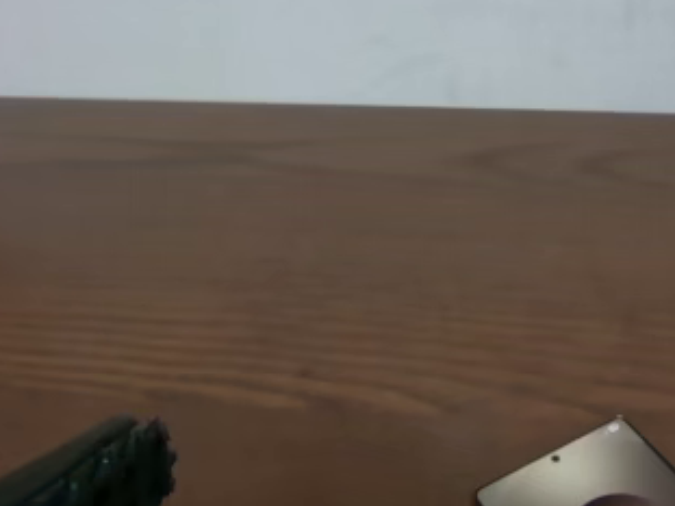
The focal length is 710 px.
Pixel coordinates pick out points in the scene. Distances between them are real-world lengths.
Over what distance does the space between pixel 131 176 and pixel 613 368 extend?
36.7 centimetres

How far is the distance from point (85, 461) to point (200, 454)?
0.238 m

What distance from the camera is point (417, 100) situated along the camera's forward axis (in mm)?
610

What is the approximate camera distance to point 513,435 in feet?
1.002

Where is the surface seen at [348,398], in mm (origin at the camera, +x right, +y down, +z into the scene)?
(7, 67, 336)

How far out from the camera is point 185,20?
0.615 m

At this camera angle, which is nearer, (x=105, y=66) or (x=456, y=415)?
(x=456, y=415)

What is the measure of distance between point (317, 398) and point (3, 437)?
0.442ft

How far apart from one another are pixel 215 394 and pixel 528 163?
286 mm

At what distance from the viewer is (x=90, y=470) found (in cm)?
9.2

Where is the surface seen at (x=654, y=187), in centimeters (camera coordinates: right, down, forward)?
(22.2, -4.5, 46.5)

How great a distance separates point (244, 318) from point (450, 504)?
0.159 meters

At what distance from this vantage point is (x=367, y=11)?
575 mm

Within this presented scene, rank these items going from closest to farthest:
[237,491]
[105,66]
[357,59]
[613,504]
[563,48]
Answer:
[613,504]
[237,491]
[563,48]
[357,59]
[105,66]

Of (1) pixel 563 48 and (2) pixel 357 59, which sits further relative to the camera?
(2) pixel 357 59

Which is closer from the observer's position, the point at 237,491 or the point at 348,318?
the point at 237,491

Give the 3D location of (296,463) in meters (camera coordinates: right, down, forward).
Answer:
(-0.015, 0.088, 0.310)

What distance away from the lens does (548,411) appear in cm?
31.3

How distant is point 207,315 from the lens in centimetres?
39.9

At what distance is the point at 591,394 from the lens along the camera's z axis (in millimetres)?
318

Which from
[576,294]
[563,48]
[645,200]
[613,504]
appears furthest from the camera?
[563,48]

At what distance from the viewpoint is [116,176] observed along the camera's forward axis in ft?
1.785

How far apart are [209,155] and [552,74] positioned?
28.5 cm
